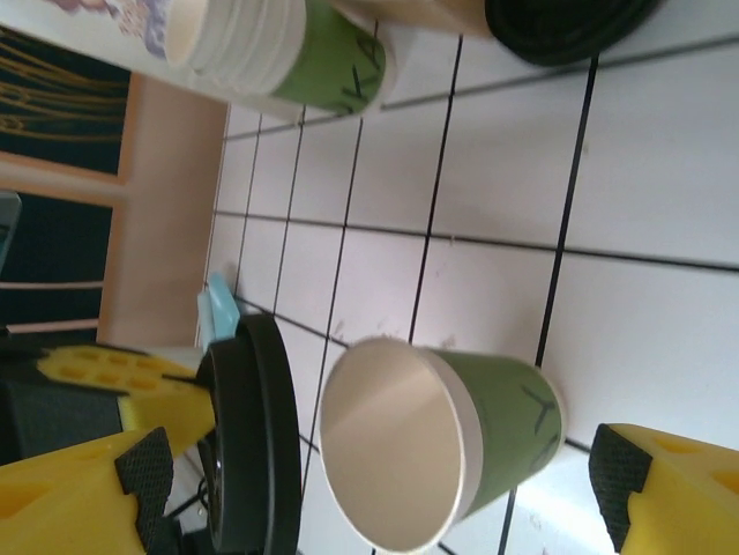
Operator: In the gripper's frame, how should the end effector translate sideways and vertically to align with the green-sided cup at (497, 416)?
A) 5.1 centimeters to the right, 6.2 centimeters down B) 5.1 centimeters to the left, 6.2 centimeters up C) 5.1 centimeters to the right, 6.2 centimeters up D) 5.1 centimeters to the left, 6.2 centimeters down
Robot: A
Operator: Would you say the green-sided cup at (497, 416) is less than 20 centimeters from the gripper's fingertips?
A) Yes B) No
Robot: A
